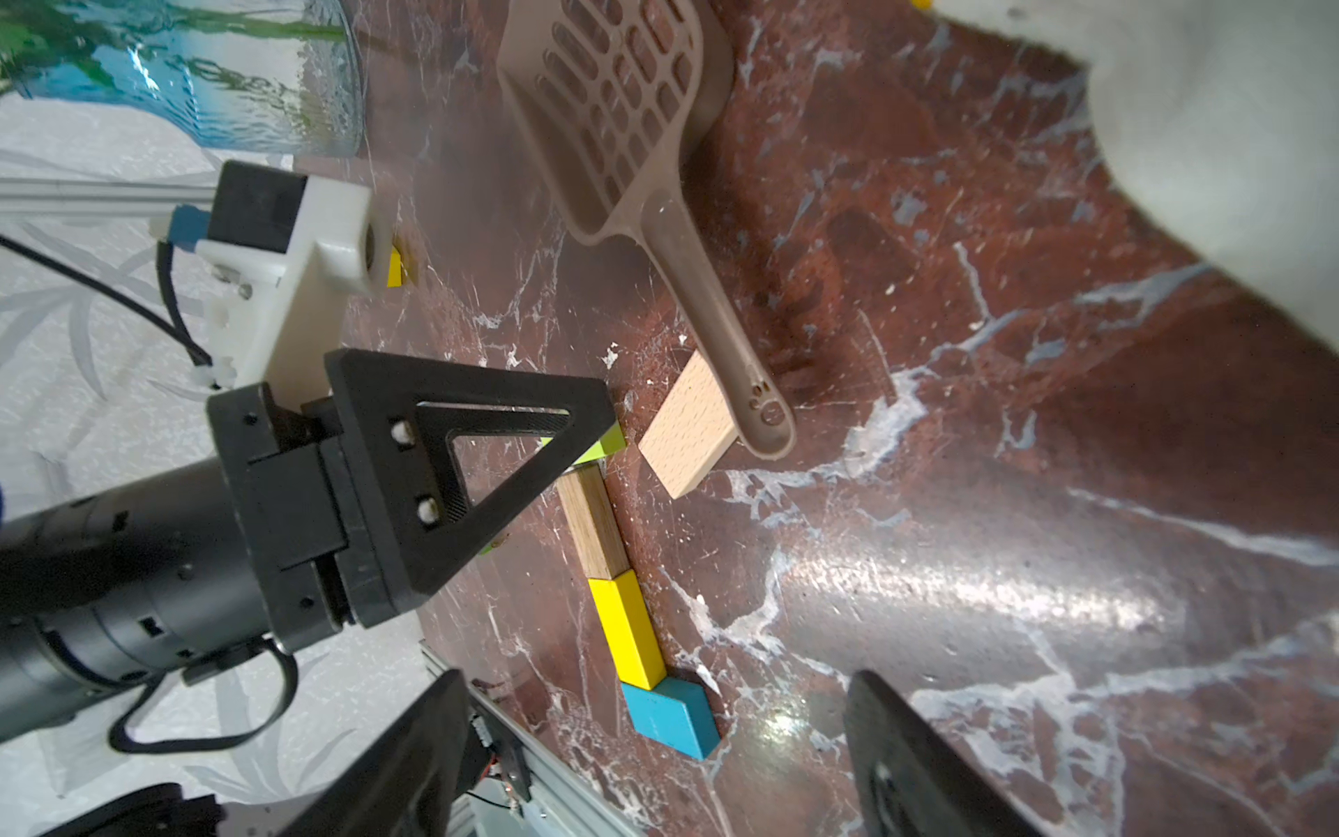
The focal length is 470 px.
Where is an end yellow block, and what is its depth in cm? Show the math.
Position in the image: (621, 602)
Edge pixels: (612, 580), (647, 690)
Size in pixels = √((647 - 612)² + (690 - 580)²) = 115 px
Physical size ≈ 6.1 cm
Depth = focal length × physical size / size in pixels = 470 × 6.1 / 115 = 24.9 cm
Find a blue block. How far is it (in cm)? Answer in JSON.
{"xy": [671, 713], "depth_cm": 24.9}
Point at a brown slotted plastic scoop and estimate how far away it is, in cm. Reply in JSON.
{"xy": [616, 74], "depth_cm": 18.8}
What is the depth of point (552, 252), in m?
0.253
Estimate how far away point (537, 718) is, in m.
0.459
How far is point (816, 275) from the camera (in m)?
0.150
